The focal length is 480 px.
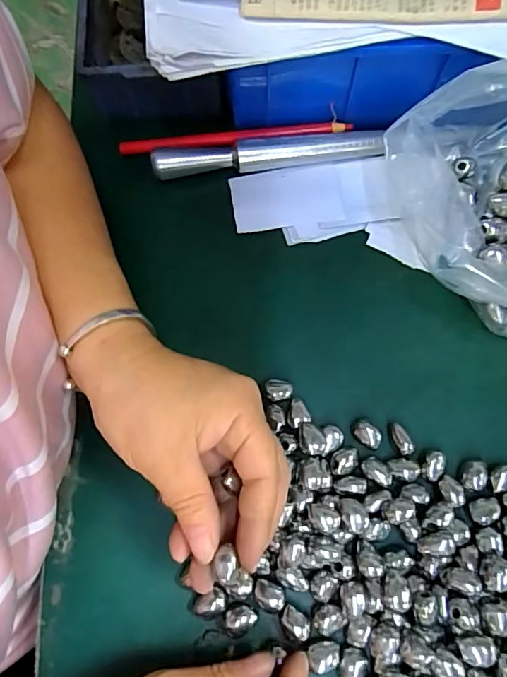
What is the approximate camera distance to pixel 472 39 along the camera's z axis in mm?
265

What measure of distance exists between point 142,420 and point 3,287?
0.272 ft

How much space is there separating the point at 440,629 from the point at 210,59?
0.34m

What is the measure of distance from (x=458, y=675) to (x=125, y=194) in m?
0.36

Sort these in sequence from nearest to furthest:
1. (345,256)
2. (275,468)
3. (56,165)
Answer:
(275,468), (56,165), (345,256)

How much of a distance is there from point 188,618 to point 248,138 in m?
0.31

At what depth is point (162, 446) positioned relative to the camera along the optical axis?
209mm

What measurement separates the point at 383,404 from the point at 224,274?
139mm

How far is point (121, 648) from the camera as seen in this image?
27.0cm

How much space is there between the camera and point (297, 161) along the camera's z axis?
34.0cm

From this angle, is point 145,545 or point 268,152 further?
point 268,152

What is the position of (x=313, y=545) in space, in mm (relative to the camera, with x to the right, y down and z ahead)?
(33, 114, 262)

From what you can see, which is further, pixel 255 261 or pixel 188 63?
pixel 255 261

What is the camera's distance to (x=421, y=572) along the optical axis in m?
0.27

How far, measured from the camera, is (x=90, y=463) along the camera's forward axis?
0.973ft

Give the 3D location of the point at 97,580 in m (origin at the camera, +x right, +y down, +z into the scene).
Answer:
(-0.092, 0.143, 0.281)

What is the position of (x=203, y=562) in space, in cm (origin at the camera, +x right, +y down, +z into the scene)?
(-2.3, 10.2, 21.6)

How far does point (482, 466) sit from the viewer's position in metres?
0.29

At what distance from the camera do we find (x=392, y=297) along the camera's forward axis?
325 mm

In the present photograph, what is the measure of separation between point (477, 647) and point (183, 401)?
0.20 meters

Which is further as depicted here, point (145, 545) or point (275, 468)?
point (145, 545)

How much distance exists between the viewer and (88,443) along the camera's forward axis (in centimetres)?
30.0

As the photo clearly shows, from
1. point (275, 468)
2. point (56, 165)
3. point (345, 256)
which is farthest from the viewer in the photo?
point (345, 256)
